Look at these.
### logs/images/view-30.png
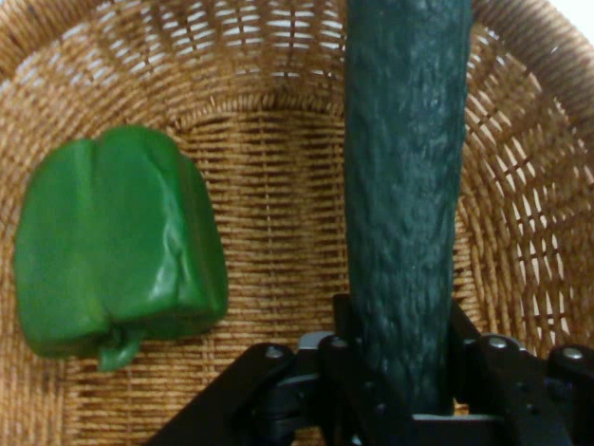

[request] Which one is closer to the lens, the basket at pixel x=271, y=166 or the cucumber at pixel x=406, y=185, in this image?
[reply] The cucumber.
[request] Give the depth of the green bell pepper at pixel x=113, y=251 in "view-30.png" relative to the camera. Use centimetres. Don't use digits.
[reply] Nineteen centimetres.
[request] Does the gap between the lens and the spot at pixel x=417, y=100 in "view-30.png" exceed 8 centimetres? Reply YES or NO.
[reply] YES.
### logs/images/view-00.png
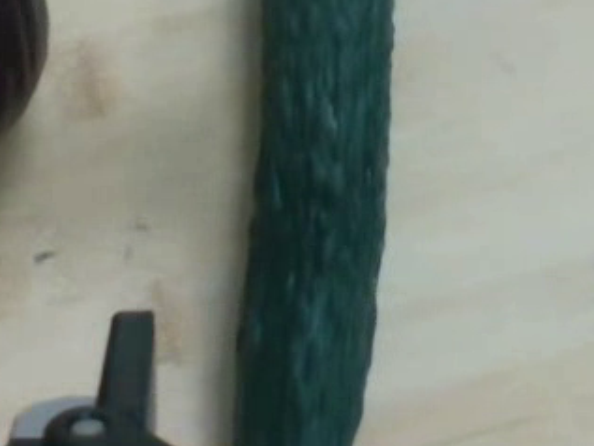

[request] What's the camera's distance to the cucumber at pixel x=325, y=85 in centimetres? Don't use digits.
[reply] Twenty-eight centimetres.
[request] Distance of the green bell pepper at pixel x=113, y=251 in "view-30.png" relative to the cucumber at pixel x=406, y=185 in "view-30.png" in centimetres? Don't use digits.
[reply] Ten centimetres.
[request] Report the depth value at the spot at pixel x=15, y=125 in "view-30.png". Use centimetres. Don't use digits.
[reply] Twenty-three centimetres.
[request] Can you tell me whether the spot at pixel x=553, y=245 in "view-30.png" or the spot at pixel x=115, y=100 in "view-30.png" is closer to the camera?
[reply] The spot at pixel x=553, y=245 in "view-30.png".
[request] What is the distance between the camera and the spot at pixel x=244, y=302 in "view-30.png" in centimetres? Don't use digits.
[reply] Twenty-four centimetres.
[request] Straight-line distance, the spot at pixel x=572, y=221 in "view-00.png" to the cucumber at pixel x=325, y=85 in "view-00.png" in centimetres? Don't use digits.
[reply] Nine centimetres.
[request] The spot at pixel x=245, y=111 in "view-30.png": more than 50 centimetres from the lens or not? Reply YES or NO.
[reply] NO.
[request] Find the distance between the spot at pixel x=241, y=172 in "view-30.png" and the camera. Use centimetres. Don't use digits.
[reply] Twenty-six centimetres.
